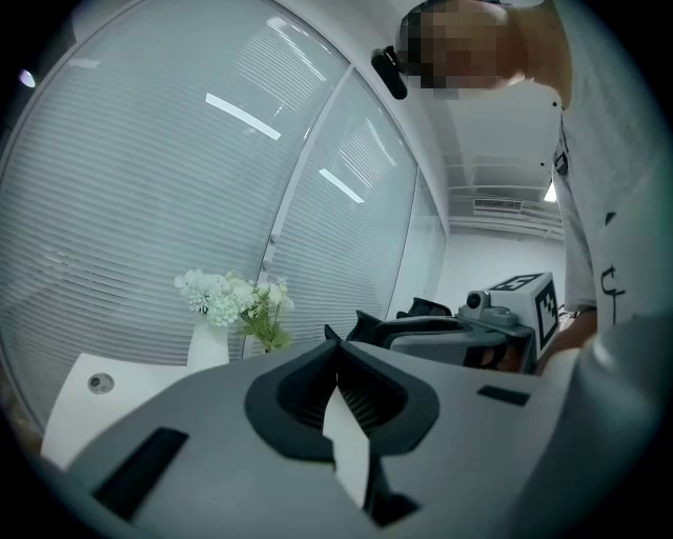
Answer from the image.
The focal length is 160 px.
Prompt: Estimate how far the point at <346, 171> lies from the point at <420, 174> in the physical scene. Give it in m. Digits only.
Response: 1.20

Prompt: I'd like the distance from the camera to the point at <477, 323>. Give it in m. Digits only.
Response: 0.13

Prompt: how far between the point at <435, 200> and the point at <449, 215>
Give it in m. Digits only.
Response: 1.40

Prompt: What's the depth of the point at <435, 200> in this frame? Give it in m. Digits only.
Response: 1.88

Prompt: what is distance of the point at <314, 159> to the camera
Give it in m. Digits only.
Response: 0.59

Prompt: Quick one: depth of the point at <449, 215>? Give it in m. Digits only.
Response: 2.84

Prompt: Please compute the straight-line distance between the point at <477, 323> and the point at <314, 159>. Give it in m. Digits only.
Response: 0.74

